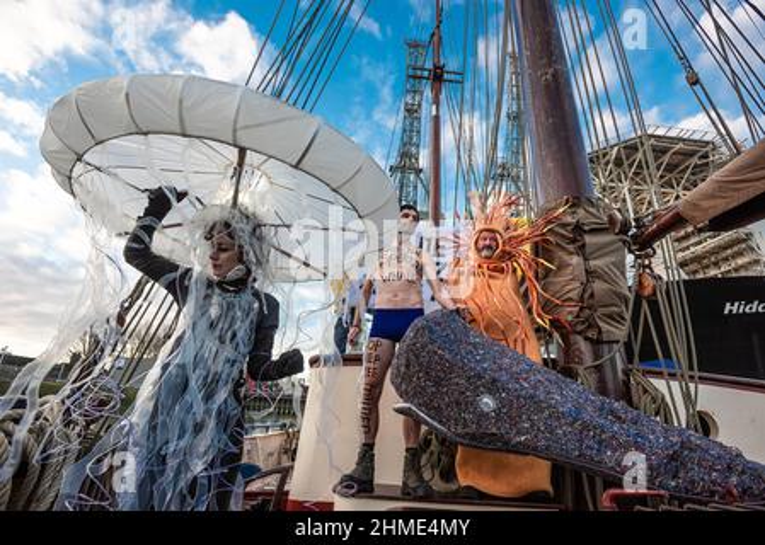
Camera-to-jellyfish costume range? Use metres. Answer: 2.10 metres
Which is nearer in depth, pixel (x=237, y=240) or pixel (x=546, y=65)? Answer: pixel (x=237, y=240)
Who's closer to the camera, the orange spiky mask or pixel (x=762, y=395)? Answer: the orange spiky mask
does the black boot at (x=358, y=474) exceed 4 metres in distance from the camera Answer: no
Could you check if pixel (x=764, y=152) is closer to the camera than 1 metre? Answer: no
